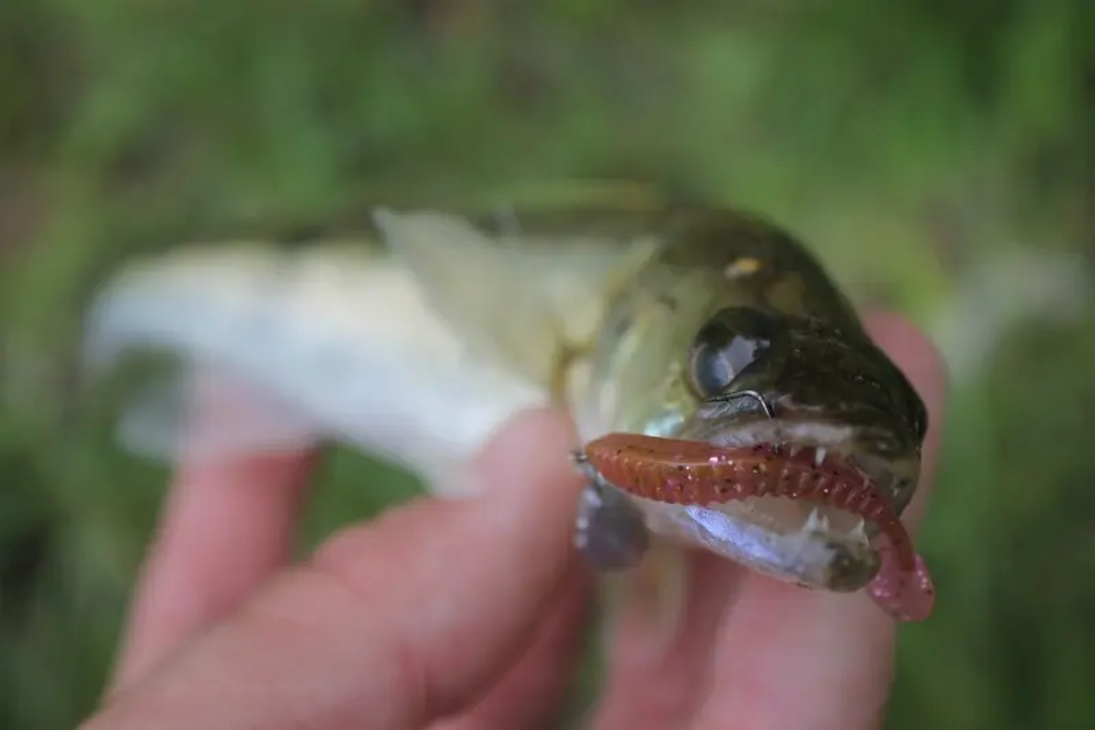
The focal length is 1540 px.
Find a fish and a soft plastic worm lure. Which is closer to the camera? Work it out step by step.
Fish: pixel (578, 333), depth ≈ 26.7 cm
Soft plastic worm lure: pixel (767, 480), depth ≈ 18.7 cm
Depths: 18.7 < 26.7
Closer: soft plastic worm lure
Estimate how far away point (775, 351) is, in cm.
20.6
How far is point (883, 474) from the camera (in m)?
0.20
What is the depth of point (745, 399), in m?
0.20
